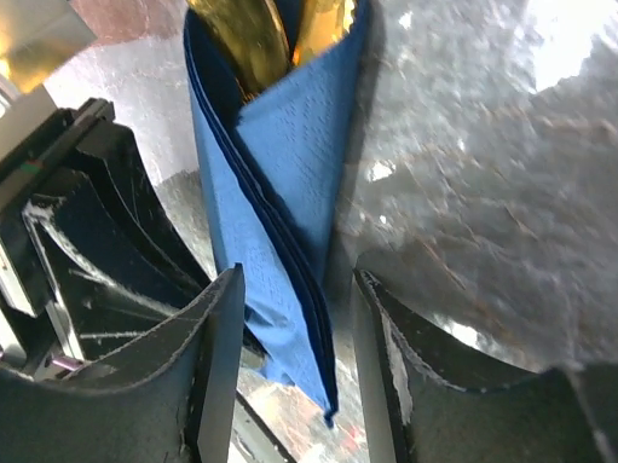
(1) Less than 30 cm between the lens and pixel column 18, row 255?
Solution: Yes
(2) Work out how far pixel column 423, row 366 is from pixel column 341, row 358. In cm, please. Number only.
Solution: 12.2
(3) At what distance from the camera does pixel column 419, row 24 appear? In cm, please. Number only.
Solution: 9.2
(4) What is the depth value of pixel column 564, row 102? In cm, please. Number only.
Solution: 7.8
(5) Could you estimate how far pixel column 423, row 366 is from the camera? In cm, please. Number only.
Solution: 7.5
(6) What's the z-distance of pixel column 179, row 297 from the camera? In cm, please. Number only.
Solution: 19.2
